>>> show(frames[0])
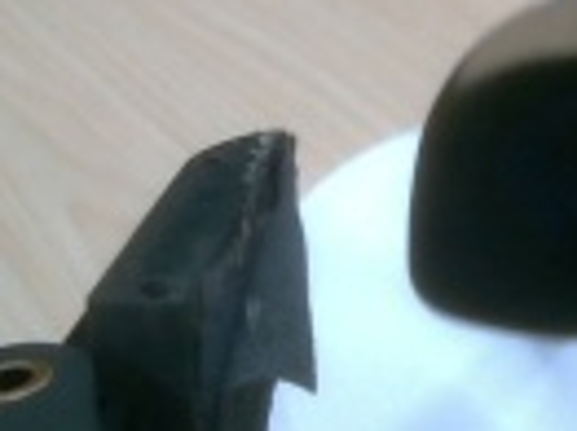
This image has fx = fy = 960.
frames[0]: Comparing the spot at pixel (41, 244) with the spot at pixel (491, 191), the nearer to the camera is the spot at pixel (491, 191).
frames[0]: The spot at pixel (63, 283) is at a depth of 14 inches.
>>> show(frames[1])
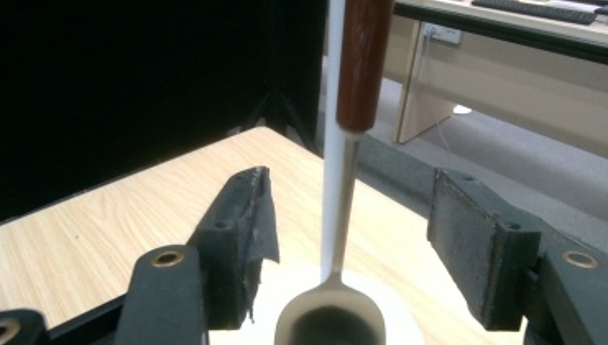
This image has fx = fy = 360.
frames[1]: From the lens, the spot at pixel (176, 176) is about 25 inches away.
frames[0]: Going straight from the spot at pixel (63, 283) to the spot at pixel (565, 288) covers 8 inches.
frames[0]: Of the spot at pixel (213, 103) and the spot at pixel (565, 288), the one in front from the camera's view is the spot at pixel (565, 288).
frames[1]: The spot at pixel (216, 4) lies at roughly 52 inches from the camera.
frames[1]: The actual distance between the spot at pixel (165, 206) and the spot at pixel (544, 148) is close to 87 inches.
